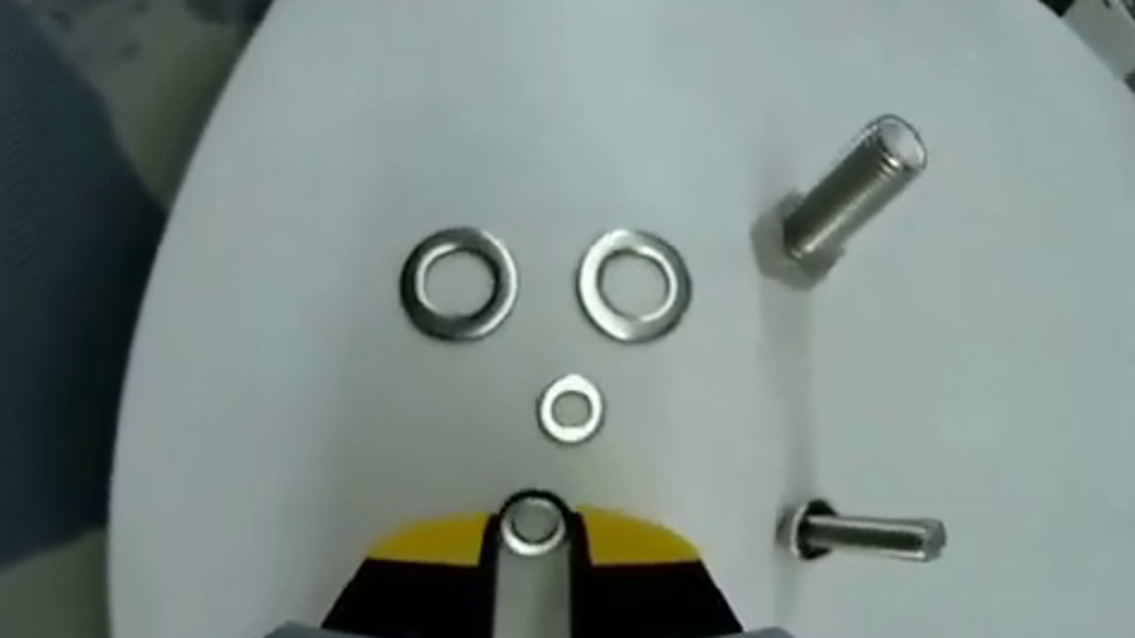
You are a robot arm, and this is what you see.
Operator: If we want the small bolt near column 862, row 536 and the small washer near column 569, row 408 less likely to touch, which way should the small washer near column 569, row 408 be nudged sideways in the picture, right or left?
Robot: left
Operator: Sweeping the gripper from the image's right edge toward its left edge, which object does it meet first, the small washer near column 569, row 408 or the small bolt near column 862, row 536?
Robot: the small bolt
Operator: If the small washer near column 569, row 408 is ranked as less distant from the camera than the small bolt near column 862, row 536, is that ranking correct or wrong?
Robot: wrong
